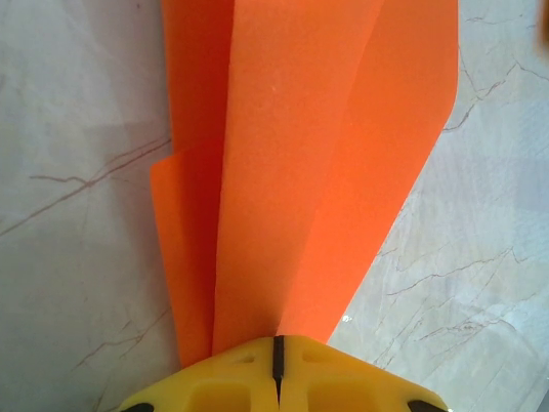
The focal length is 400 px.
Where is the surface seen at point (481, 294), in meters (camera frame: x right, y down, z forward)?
(0.093, 0.040, 0.178)

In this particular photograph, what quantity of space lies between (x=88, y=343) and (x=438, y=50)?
4.52 inches

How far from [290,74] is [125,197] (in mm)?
37

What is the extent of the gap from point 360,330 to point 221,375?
6.0 cm

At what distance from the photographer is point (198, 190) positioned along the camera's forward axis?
7.0 cm

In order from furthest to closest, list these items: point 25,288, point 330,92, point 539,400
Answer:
point 539,400 → point 330,92 → point 25,288

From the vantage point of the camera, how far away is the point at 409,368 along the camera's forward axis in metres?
0.144

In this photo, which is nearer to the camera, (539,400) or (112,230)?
(112,230)

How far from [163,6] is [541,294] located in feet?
0.883

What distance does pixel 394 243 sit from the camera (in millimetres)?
123

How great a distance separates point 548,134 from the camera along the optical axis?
0.202 metres

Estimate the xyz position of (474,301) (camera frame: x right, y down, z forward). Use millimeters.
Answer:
(87, 42, 174)

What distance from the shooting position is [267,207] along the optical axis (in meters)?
0.079

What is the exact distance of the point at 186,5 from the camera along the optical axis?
2.49 inches

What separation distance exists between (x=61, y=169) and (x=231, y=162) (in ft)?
0.090

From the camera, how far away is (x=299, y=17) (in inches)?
2.92

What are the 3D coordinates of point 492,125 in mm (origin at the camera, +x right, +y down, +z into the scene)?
(85, -31, 155)

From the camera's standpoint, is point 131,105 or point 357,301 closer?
point 131,105

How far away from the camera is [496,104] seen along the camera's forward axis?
155 mm

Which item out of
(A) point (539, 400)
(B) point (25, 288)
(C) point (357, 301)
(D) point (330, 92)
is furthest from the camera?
(A) point (539, 400)

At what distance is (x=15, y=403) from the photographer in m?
0.060

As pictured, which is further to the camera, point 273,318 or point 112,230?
point 273,318
